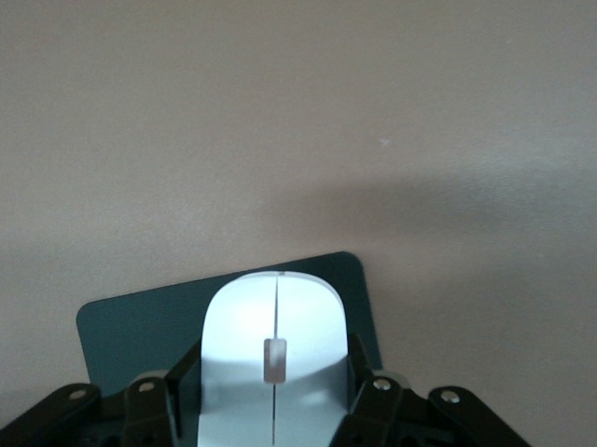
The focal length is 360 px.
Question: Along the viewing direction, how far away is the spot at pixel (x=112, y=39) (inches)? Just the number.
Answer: 7.8

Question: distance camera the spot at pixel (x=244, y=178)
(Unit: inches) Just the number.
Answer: 7.7

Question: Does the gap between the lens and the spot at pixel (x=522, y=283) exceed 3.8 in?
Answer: Yes

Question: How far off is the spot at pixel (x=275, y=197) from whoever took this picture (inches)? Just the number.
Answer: 7.7

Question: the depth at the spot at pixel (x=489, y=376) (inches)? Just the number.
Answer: 7.6

